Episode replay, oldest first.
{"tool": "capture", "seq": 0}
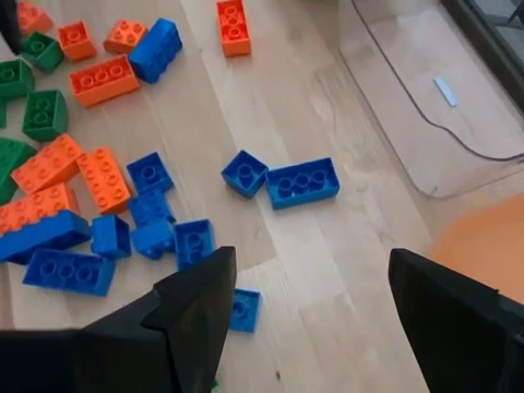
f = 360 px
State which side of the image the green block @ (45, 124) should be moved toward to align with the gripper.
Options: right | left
right
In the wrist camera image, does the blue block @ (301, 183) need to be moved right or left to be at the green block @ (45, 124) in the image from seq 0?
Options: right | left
left
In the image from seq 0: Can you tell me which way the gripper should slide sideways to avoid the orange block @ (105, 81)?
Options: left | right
right
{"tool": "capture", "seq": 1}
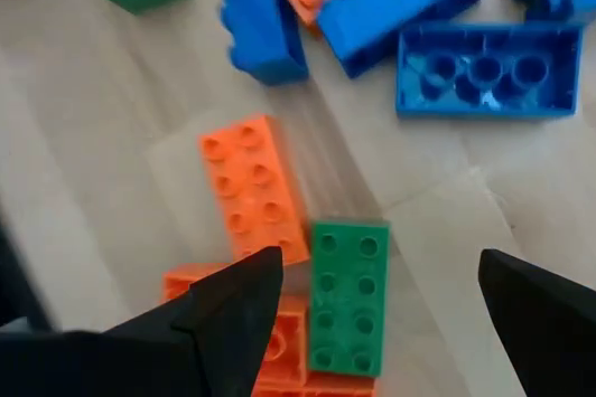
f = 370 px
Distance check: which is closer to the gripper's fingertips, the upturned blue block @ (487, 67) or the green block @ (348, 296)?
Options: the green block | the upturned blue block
the green block
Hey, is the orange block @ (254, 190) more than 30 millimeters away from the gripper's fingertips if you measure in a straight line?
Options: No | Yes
Yes
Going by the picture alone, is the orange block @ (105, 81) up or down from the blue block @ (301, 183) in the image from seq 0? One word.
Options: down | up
up
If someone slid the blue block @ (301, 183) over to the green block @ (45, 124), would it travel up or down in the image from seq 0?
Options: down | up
up
